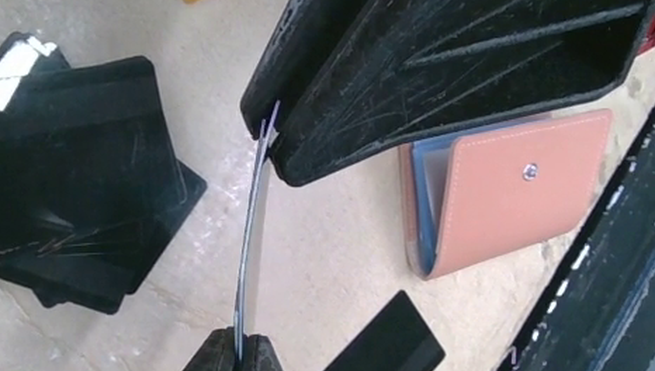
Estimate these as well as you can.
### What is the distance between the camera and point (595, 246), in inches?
15.3

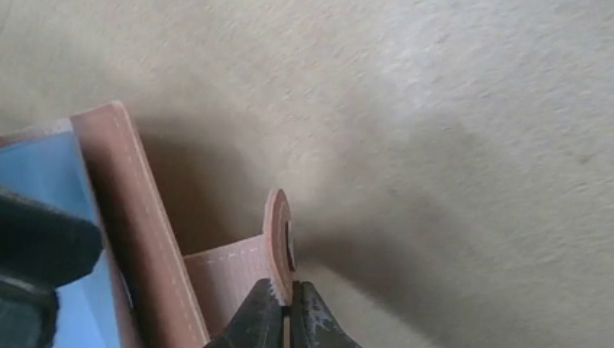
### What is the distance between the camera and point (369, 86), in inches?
5.6

